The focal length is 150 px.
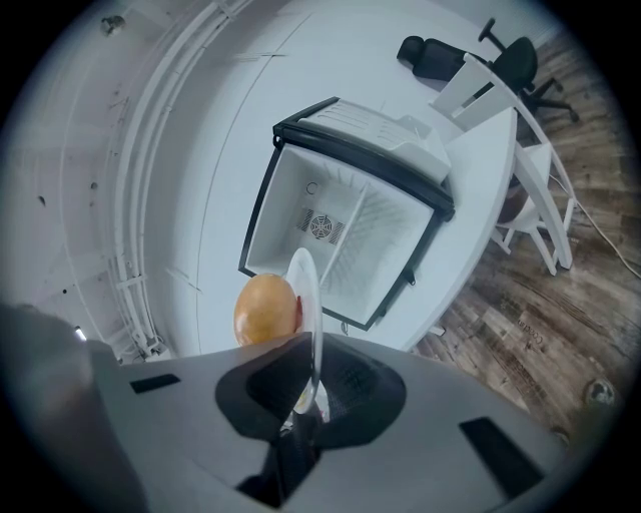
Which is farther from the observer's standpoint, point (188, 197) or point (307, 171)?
point (188, 197)

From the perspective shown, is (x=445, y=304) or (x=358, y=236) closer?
(x=445, y=304)

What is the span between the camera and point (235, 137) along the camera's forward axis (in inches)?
37.86

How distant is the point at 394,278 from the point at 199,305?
6.648 feet

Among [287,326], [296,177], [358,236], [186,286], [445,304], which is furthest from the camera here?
[186,286]

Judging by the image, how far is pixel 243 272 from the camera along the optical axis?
0.454 meters

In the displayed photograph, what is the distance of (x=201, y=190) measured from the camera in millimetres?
1130

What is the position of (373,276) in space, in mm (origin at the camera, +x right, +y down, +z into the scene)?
(204, 66, 531)

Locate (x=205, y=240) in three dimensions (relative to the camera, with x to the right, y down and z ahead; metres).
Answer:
(-1.062, -0.163, 1.260)

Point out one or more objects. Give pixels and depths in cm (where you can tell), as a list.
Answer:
- plate (306, 300)
- bun (265, 309): 13.0 cm

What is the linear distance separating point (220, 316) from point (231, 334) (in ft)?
0.839

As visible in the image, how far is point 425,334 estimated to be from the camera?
27.0cm

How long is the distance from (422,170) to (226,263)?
1.489 metres

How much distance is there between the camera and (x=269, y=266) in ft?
1.671

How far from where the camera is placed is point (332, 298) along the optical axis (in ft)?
1.585

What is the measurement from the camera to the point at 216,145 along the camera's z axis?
99.4cm

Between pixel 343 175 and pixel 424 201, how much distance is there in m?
0.229

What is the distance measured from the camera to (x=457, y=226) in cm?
27.1
